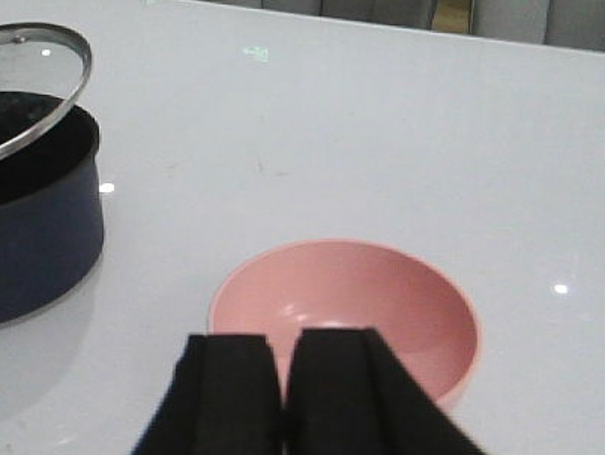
**From the camera, how far is the point at 195,356? Roughly is fine.**
Depth: 10 cm.

**For this image, determine the depth of the point at 371,216. Roughly is fine.**
55 cm or so.

**what's the real distance the point at 371,216 to the point at 135,437
Roughly is fine.**
25 cm or so.

**Which is closer: the point at 146,89, the point at 135,437?**
The nearer one is the point at 135,437.

**How distant is the point at 23,440 from the point at 349,203? Roughly is fine.**
approx 29 cm

**Next: depth of the point at 439,225 minus depth of the point at 23,440. Roughly is fine.**
17 cm behind.

